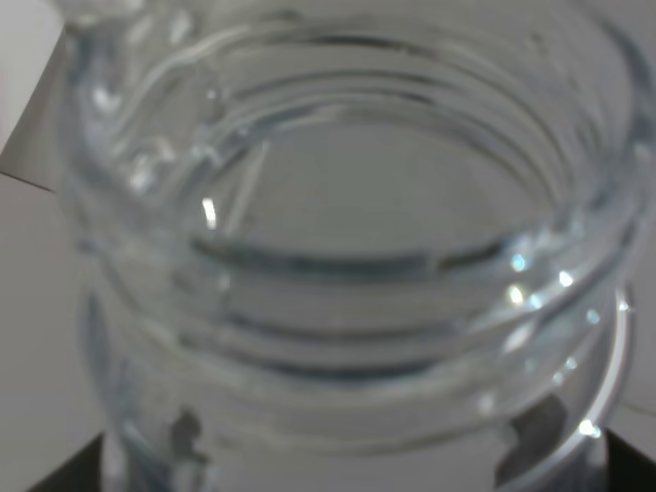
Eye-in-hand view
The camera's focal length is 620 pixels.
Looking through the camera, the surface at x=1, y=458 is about 37.7 cm away.
